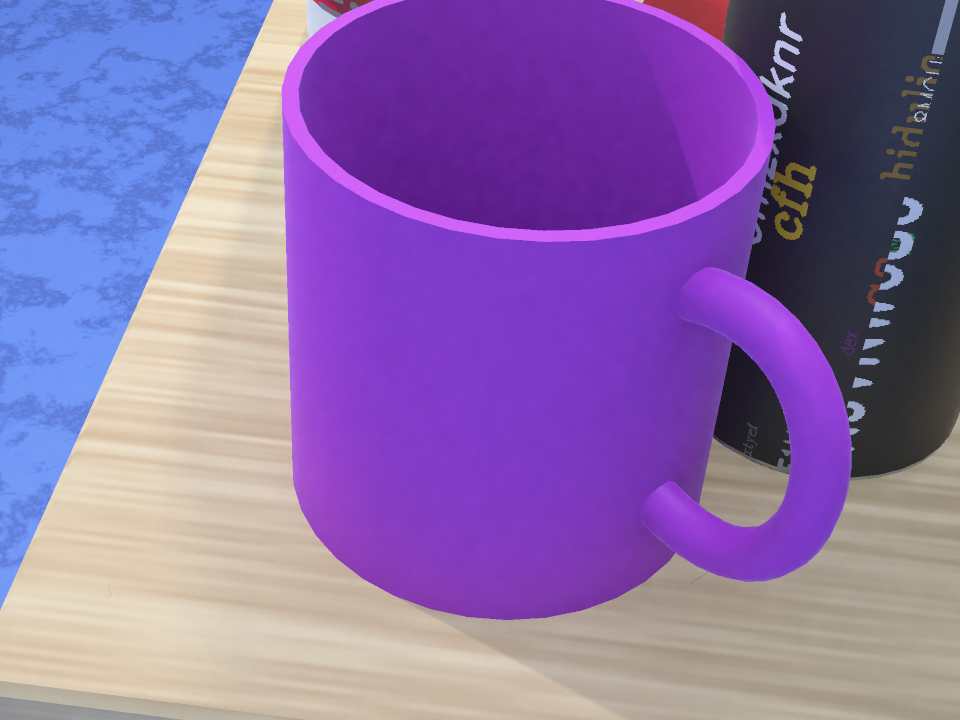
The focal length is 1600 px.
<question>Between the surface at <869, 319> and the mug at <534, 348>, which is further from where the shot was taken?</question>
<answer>The surface at <869, 319> is farther.</answer>
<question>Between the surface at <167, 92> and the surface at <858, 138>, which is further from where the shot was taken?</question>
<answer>The surface at <167, 92> is farther.</answer>
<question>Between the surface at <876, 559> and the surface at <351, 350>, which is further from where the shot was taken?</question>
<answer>The surface at <876, 559> is farther.</answer>
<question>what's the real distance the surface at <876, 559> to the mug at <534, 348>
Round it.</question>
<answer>My estimate is 10 cm.</answer>
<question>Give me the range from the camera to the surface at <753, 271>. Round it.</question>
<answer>It's 32 cm away.</answer>
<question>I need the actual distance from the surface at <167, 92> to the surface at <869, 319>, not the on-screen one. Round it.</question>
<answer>Just about 194 cm.</answer>
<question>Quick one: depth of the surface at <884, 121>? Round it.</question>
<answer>It's 28 cm away.</answer>
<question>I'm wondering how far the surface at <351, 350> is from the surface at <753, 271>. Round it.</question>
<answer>Somewhere around 9 cm.</answer>
